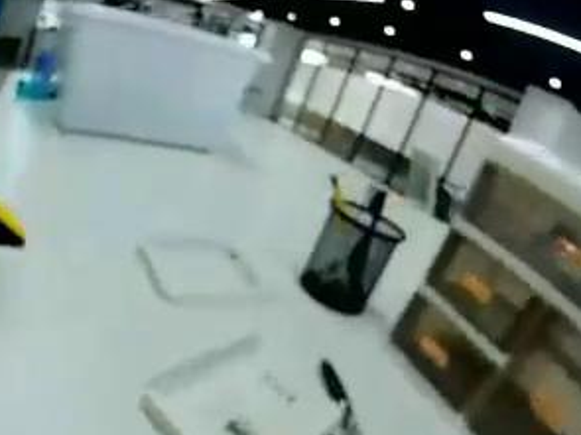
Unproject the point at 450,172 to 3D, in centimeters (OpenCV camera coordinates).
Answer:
(221.7, -71.2, 554.0)

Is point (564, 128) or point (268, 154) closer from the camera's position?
point (268, 154)

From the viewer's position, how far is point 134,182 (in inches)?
22.19

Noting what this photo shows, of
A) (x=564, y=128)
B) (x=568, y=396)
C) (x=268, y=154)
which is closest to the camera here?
(x=568, y=396)

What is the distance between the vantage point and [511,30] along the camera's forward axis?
12.740 feet

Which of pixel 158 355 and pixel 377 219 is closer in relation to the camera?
pixel 158 355

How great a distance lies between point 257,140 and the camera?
4.175ft

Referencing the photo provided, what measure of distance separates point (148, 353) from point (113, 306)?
0.06 meters

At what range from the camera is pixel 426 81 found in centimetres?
558.8

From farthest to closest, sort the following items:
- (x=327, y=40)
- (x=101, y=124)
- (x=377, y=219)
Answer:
(x=327, y=40) > (x=101, y=124) > (x=377, y=219)

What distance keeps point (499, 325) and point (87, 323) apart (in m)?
0.32

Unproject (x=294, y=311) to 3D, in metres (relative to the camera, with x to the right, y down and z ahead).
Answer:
(0.004, 0.090, 0.392)

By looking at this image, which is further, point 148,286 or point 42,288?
point 148,286

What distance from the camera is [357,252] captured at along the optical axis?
41.3 centimetres

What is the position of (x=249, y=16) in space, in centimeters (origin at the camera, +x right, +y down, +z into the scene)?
(-53.2, -320.1, 601.6)

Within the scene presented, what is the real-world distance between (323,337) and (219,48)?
60.2 centimetres

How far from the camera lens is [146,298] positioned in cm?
32.0

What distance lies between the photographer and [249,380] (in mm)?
258

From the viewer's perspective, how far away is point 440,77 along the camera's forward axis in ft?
17.98

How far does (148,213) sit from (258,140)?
0.85 meters

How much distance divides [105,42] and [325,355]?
0.63 m

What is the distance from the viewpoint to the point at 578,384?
244mm

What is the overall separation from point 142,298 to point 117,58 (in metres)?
0.53
